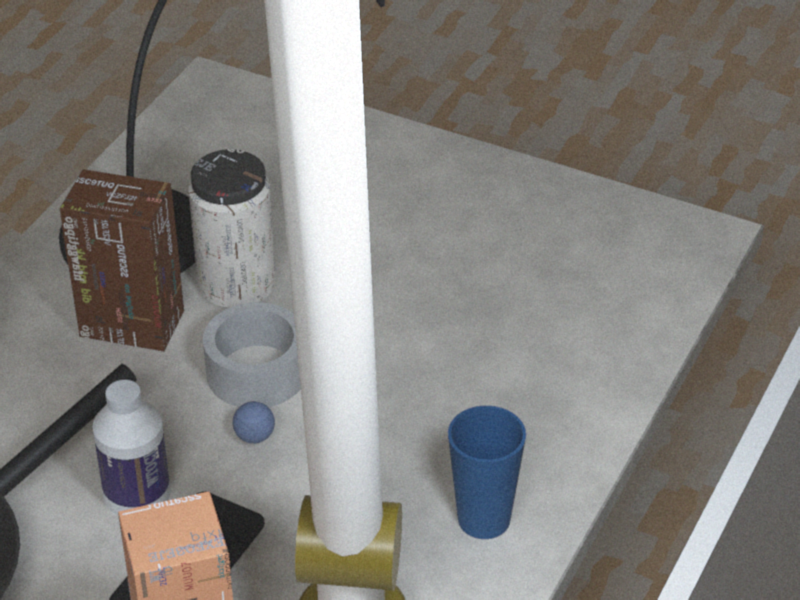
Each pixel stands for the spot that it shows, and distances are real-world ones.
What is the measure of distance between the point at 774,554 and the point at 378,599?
0.413 m

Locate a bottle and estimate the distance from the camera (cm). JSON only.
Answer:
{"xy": [130, 450], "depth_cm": 176.6}

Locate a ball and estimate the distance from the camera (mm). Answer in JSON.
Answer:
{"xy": [253, 422], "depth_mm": 1867}

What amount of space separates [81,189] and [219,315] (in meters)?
0.180

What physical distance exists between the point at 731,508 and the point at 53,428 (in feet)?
2.069

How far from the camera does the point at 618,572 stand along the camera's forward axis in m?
2.886

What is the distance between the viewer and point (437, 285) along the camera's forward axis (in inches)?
80.99

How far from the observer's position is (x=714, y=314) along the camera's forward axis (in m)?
2.029

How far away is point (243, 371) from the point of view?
189.7cm

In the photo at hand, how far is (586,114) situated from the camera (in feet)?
12.104

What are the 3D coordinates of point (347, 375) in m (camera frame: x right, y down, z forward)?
(-0.037, 0.054, 1.437)

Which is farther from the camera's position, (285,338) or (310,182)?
(285,338)

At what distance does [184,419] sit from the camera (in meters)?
1.918

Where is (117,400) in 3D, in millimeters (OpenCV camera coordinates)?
(-246, 87, 1752)

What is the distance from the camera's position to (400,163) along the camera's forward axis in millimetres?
2206

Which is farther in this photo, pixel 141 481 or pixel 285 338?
pixel 285 338

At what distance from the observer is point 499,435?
1.785 metres

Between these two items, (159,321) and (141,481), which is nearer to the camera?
(141,481)

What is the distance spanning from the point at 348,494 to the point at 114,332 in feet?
1.690
